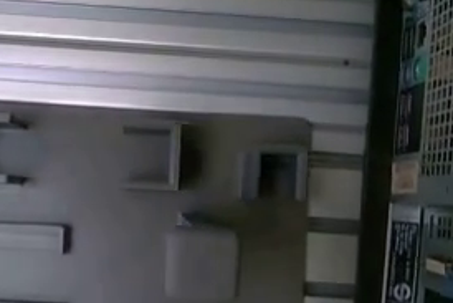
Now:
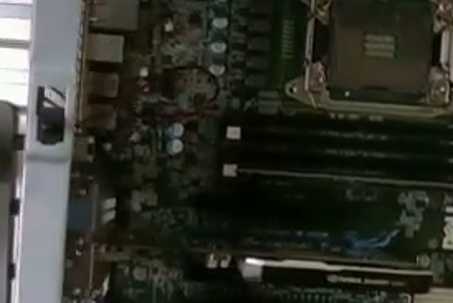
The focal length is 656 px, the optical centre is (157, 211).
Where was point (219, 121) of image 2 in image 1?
out of view
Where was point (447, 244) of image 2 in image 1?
out of view
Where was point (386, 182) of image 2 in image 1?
out of view
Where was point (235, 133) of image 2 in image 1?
out of view
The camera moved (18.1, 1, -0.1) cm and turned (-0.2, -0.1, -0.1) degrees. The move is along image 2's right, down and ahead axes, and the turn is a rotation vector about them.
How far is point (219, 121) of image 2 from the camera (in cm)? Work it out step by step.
Match in image 1: out of view, so can't triangulate
Estimated depth ≈ 37.2 cm
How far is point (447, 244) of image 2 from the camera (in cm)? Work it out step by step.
Match in image 1: out of view, so can't triangulate
Estimated depth ≈ 37.5 cm
